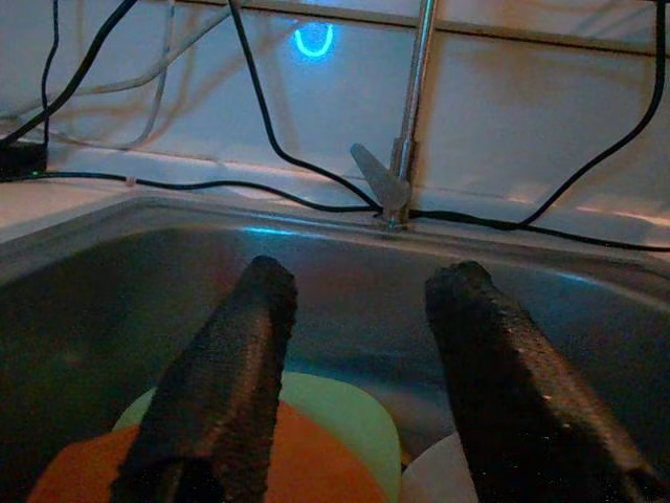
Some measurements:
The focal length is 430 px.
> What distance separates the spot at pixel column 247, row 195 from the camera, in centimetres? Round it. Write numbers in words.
Forty-eight centimetres.
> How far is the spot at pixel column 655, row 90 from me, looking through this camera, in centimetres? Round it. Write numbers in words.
Thirty-six centimetres.
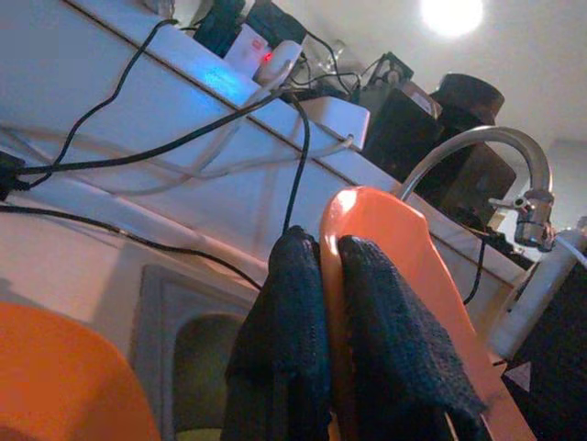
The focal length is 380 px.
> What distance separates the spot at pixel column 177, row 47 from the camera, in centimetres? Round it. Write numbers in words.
Thirty-nine centimetres.
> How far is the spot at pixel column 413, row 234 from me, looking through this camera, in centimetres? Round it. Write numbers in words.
Eighteen centimetres.
